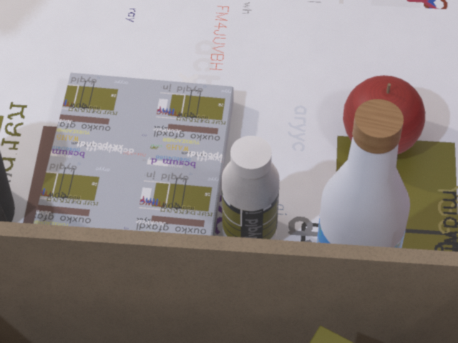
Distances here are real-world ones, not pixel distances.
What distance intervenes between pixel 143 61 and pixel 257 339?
0.321 metres

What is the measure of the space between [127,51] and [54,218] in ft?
0.648

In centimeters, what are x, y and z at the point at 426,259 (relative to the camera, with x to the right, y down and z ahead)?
(12.3, 5.5, 75.6)

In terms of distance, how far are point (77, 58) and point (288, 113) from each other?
196 millimetres

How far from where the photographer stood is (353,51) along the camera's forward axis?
1.077m

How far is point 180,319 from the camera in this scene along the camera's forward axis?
84.0 centimetres

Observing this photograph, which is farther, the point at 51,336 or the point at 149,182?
the point at 149,182

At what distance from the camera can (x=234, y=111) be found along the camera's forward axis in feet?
3.409

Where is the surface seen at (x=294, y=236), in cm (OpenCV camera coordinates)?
(5.2, 5.2, 96.6)

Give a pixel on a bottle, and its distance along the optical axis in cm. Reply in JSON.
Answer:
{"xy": [250, 191], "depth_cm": 88.7}

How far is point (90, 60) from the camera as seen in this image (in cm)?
107.3

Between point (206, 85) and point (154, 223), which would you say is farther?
point (206, 85)

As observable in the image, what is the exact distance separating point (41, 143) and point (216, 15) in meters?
0.206

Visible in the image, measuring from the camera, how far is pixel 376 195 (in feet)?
2.564

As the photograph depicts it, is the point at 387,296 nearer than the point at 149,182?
Yes

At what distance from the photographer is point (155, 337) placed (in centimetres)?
86.6

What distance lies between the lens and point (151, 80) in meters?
1.032

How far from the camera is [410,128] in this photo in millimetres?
970
